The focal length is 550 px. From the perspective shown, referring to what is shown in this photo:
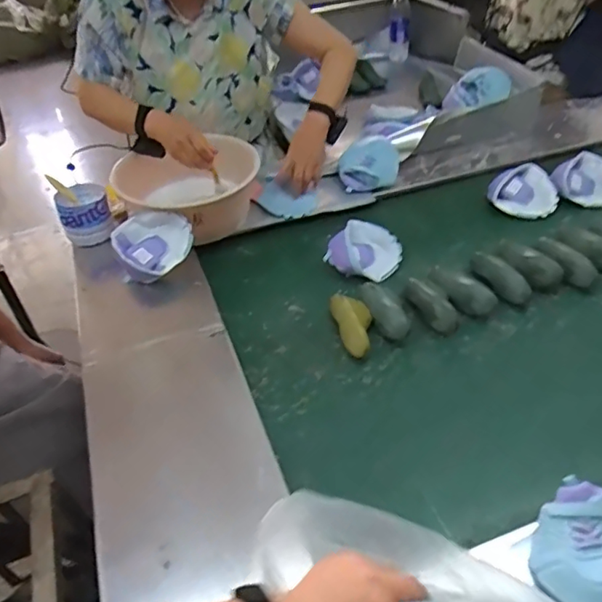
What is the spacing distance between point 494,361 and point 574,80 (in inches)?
43.74

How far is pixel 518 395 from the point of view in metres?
0.845

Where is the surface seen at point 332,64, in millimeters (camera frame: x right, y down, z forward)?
(71, -530, 1240)

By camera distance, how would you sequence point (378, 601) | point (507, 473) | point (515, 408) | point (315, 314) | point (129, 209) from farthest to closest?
point (129, 209), point (315, 314), point (515, 408), point (507, 473), point (378, 601)

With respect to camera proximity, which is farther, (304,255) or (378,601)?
(304,255)

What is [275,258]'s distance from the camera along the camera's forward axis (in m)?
1.166

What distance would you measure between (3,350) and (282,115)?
0.843 meters

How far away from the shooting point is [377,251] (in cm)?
110.9

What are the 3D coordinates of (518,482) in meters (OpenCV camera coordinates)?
(0.286, 0.238, 0.727)

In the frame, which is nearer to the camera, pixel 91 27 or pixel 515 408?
pixel 515 408

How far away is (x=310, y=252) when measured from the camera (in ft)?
3.805

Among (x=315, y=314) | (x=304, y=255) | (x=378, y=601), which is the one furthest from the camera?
(x=304, y=255)

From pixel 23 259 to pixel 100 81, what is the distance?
5.207ft

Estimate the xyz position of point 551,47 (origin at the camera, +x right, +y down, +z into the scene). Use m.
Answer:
(0.696, -0.704, 1.537)

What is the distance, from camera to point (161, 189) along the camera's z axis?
125.2 cm

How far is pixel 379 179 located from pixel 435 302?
0.427m

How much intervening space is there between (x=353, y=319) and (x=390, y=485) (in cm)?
30.0

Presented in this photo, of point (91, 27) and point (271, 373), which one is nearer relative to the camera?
point (271, 373)

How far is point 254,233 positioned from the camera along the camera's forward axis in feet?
3.996

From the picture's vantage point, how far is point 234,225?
119.4 centimetres

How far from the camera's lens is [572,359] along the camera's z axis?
0.891 meters

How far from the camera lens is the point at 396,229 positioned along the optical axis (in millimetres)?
1204

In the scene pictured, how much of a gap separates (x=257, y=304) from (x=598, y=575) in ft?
2.244
